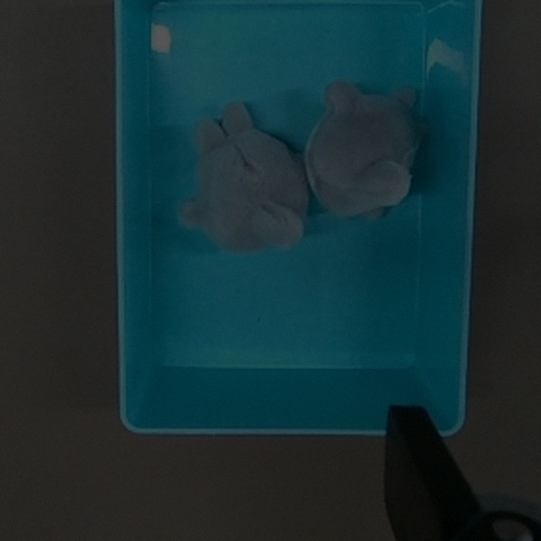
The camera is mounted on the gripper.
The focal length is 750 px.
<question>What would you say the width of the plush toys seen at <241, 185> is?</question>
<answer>I'd put it at 86 mm.</answer>
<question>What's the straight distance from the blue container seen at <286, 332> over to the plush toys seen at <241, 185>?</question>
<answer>My estimate is 156 mm.</answer>
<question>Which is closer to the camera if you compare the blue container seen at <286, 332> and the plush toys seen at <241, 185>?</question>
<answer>Closer: the plush toys</answer>
